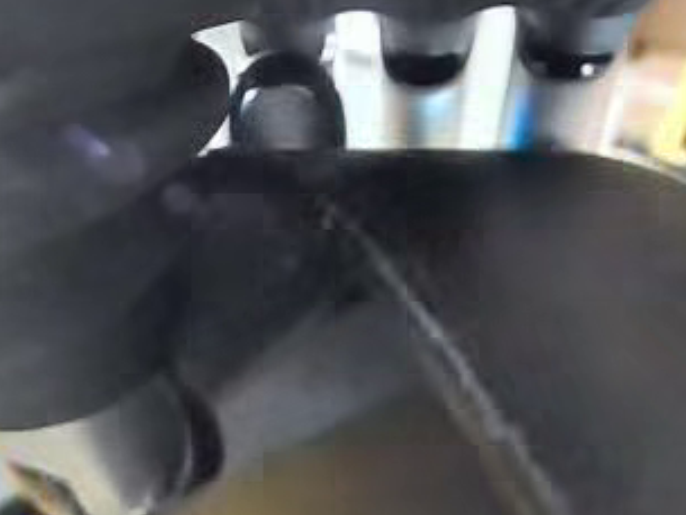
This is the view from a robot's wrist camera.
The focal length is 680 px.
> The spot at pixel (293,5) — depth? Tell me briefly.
96mm or so.
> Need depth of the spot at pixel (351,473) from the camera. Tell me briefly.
Depth: 73mm.
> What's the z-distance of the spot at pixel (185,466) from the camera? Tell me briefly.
The camera is 77mm from the spot at pixel (185,466).
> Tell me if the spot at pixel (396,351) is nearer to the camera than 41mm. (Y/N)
N.
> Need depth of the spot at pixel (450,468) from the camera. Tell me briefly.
The camera is 68mm from the spot at pixel (450,468).
